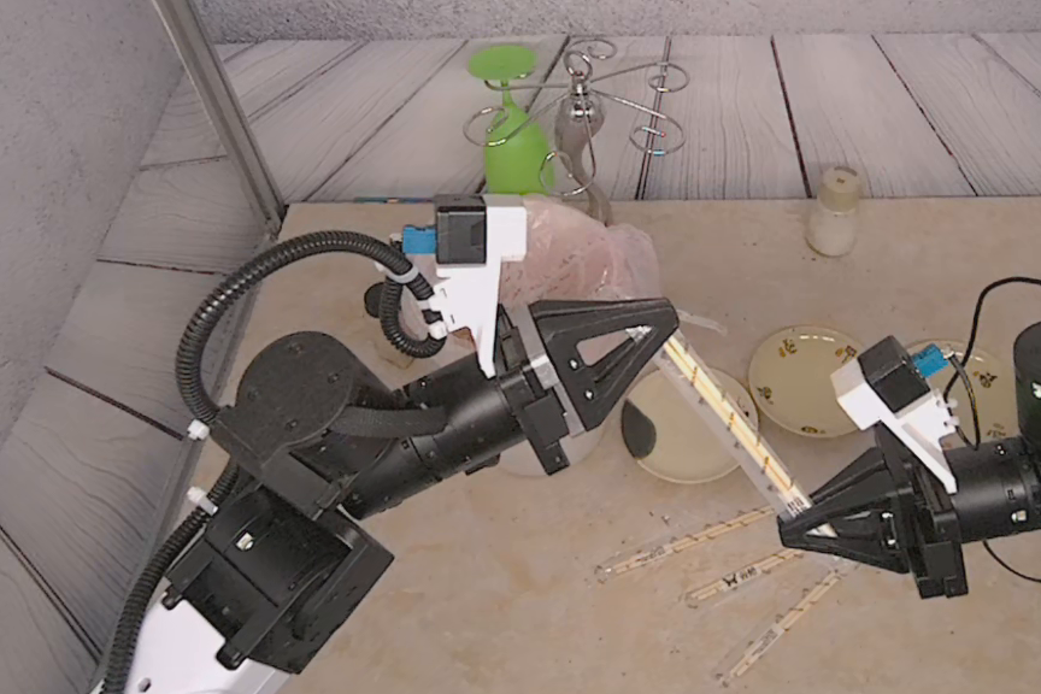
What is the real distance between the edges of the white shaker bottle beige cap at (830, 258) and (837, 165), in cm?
13.1
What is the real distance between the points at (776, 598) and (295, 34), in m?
0.828
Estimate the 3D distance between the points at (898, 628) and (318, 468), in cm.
64.1
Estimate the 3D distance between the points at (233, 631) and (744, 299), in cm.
79.2
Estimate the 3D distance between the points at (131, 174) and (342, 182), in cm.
31.6
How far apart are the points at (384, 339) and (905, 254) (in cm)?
84.5
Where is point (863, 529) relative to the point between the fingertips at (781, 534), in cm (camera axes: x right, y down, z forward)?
5.4, 0.0, 1.0
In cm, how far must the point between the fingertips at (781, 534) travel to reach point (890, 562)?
6.8
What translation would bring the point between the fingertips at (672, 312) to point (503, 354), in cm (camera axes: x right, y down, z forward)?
-8.8, 2.0, -4.8
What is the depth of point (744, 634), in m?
0.868
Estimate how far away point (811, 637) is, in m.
0.864
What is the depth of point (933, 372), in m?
0.521
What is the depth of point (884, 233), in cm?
120.0
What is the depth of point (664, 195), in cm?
127.0
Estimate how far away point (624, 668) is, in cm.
84.5
